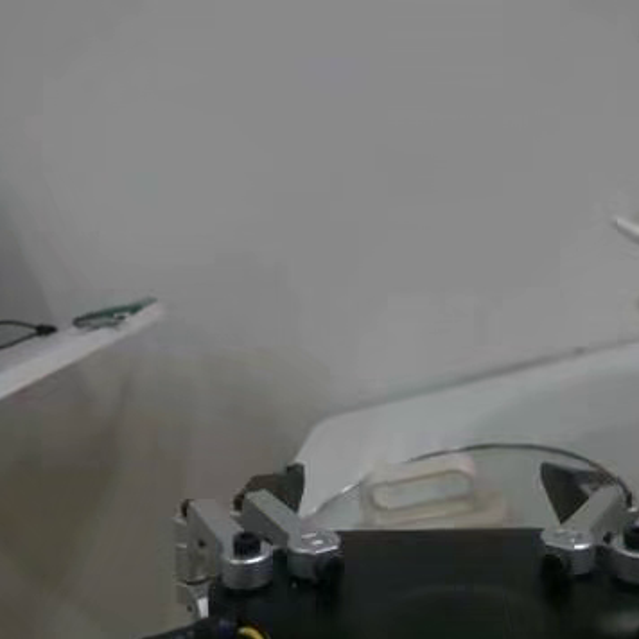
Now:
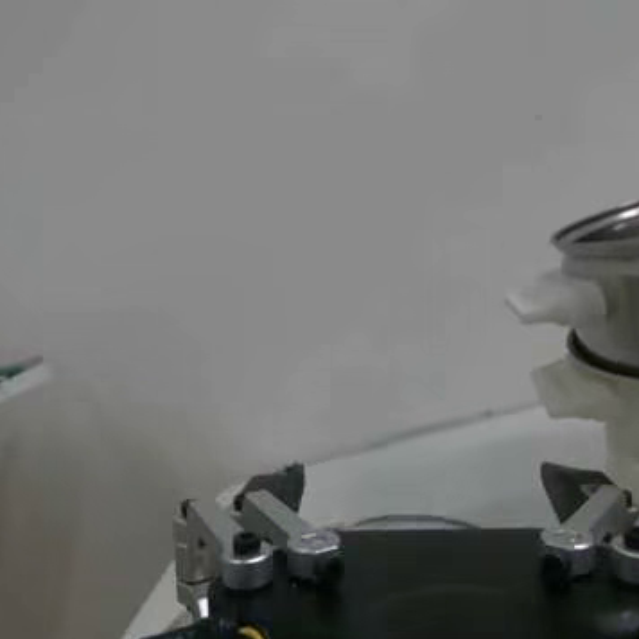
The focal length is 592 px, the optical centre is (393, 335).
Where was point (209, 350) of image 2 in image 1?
[306, 289]
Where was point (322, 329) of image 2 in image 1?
[415, 266]
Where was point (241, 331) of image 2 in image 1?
[337, 269]
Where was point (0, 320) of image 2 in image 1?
[118, 263]
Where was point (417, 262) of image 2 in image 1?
[510, 197]
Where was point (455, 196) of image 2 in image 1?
[550, 126]
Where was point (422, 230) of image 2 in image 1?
[516, 163]
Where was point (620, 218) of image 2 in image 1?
out of view
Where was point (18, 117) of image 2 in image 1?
[125, 68]
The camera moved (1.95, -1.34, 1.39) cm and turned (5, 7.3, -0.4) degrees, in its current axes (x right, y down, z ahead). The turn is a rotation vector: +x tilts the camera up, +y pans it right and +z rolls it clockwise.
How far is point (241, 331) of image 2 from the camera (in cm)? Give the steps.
Same point in image 1: (337, 269)
Lens distortion: small
Corrected for the turn = (337, 269) rotated by (-5, -7.3, 0.4) degrees = (260, 320)
Disparity in x = 260 - 241 = 19 px
Pixels from centre = 260 - 393 = -133 px
Depth = (focal length * move right - pixels from centre * move ahead) / disparity = (592 * 1.95 - (-133) * 1.39) / 19 = (1154.4 - (-184.87)) / 19 = 1339.27 / 19 = 70.5 cm
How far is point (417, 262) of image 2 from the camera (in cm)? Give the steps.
Same point in image 1: (510, 197)
Lens distortion: small
Corrected for the turn = (510, 197) rotated by (-5, -7.3, 0.4) degrees = (433, 253)
Disparity in x = 433 - 417 = 16 px
Pixels from centre = 433 - 393 = 40 px
Depth = (focal length * move right - pixels from centre * move ahead) / disparity = (592 * 1.95 - 40 * 1.39) / 16 = (1154.4 - 55.6) / 16 = 1098.8 / 16 = 68.7 cm
